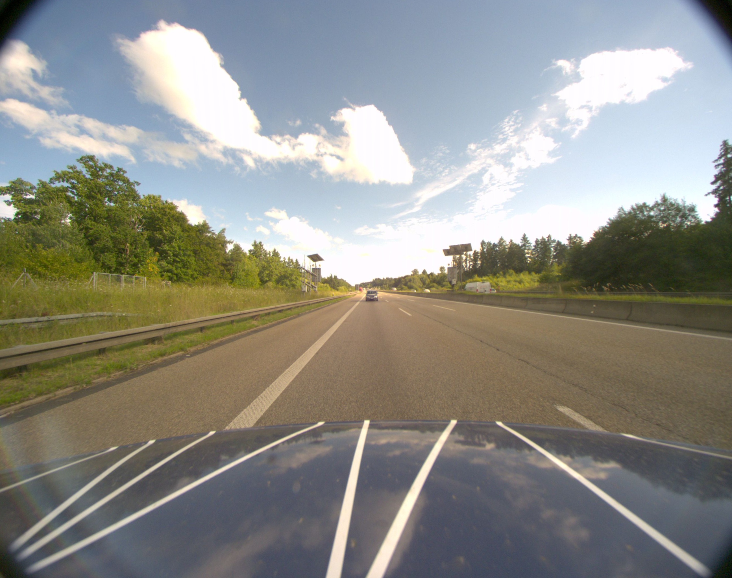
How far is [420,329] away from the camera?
10460mm

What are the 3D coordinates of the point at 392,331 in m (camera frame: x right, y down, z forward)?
(1.00, 1.56, 10.14)

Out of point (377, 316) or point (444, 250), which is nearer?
point (377, 316)

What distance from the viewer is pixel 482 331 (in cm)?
984

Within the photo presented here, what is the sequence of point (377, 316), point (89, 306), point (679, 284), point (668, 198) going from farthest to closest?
point (668, 198), point (679, 284), point (377, 316), point (89, 306)

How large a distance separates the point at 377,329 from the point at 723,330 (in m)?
10.8

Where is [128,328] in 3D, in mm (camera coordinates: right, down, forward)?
(-8278, 1261, 8887)

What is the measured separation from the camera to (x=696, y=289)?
26.3m

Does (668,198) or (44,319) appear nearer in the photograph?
(44,319)

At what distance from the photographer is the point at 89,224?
3797 cm

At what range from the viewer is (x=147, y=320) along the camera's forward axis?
32.5ft

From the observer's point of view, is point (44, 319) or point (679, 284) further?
point (679, 284)

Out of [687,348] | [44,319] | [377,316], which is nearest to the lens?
[687,348]

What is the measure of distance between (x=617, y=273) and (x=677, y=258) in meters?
7.93

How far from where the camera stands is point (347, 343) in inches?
324

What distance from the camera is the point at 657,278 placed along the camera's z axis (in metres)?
31.5

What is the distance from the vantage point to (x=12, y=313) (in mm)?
7111

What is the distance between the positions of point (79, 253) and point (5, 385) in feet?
143

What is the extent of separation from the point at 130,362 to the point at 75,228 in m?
45.7

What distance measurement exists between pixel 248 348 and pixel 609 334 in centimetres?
1174

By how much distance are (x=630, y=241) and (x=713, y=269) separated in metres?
7.17

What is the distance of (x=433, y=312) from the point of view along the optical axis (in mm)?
17604

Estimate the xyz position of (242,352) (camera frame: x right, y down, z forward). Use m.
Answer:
(-3.54, 1.72, 7.31)
